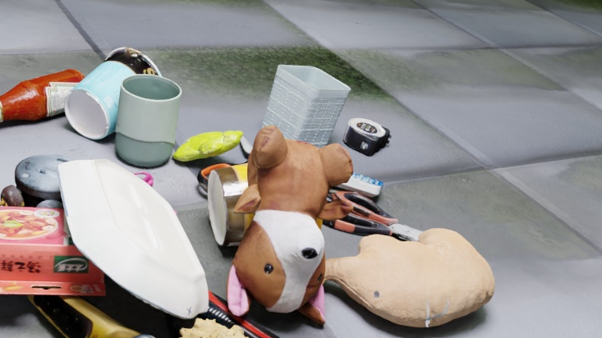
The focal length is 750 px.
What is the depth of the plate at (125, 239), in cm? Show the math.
Opposite edges: (58, 166), (209, 301)
Real span ≈ 21.1 cm
Span in pixels = √((209 − 58)² + (301 − 166)²) = 203 px
Distance from the camera = focal length × real span ÷ span in pixels = 750 × 21.1 ÷ 203 = 78.0 cm
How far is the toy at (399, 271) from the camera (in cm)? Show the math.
Opposite edges: (324, 280), (487, 261)
Real span ≈ 18.7 cm
Span in pixels = √((487 − 324)² + (280 − 261)²) = 164 px
Distance from the camera = focal length × real span ÷ span in pixels = 750 × 18.7 ÷ 164 = 85.5 cm
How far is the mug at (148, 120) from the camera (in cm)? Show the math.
Opposite edges: (152, 75), (141, 167)
Real span ≈ 12.8 cm
Span in pixels = √((152 − 141)² + (167 − 75)²) = 93 px
Distance from the camera = focal length × real span ÷ span in pixels = 750 × 12.8 ÷ 93 = 103.2 cm
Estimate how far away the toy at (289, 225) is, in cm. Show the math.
Opposite edges: (276, 126), (234, 315)
Real span ≈ 20.4 cm
Span in pixels = √((276 − 234)² + (315 − 126)²) = 194 px
Distance from the camera = focal length × real span ÷ span in pixels = 750 × 20.4 ÷ 194 = 78.9 cm
